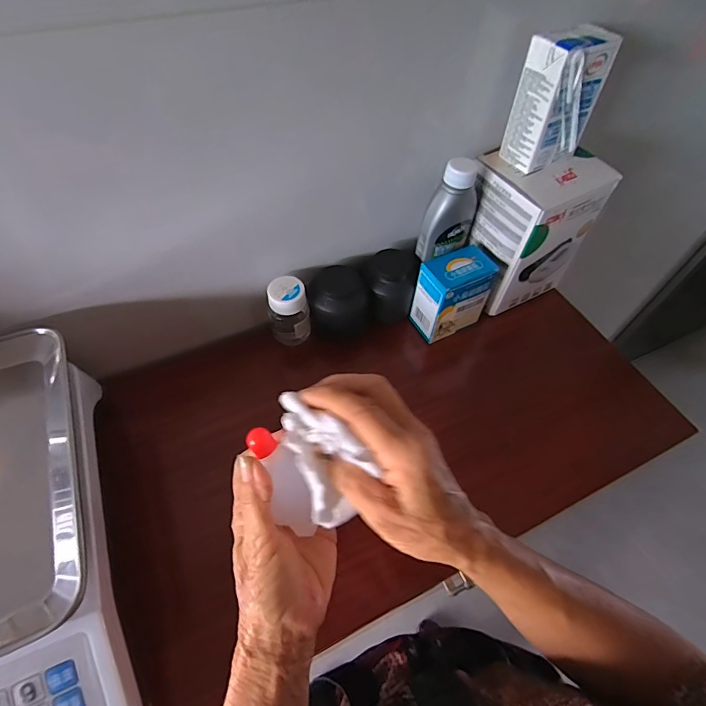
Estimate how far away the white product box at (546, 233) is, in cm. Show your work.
Edges: (494, 151), (494, 316)
True size ≈ 18.9 cm
Size in the image = 316 − 151 = 165 px
Focal length ≈ 440 px
Distance from the camera = focal length × true size / size in the image = 440 × 18.9 / 165 = 50.4 cm
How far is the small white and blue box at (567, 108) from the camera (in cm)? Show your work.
Edges: (586, 24), (525, 174)
True size ≈ 15.0 cm
Size in the image = √((586 − 525)² + (174 − 24)²) = 162 px
Distance from the camera = focal length × true size / size in the image = 440 × 15.0 / 162 = 40.7 cm
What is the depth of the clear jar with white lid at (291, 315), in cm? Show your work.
Edges: (282, 276), (296, 345)
True size ≈ 7.8 cm
Size in the image = √((296 − 282)² + (345 − 276)²) = 70 px
Distance from the camera = focal length × true size / size in the image = 440 × 7.8 / 70 = 49.0 cm
